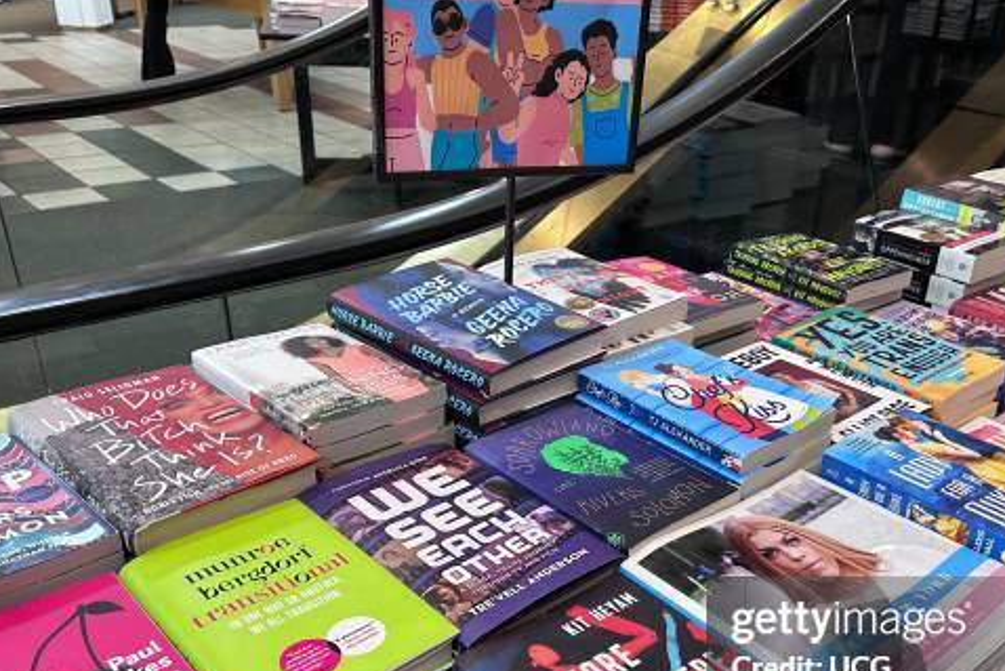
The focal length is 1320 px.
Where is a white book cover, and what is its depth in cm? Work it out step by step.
Pixel: (827, 385)
Edges: (730, 352), (921, 411)
Span in the image = √((921 − 730)² + (411 − 352)²) = 200 px
Physical span ≈ 16.7 cm
Distance = focal length × physical span ÷ span in the image = 1320 × 16.7 ÷ 200 = 110.2 cm
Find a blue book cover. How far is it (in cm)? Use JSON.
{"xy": [972, 491], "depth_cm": 95.6}
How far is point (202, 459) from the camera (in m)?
0.899
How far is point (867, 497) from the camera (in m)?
0.970
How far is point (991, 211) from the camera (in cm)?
149.8
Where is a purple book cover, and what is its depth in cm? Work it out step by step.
Pixel: (461, 533)
Edges: (318, 486), (583, 575)
Span in the image = √((583 − 318)² + (575 − 486)²) = 280 px
Physical span ≈ 18.7 cm
Distance = focal length × physical span ÷ span in the image = 1320 × 18.7 ÷ 280 = 88.2 cm
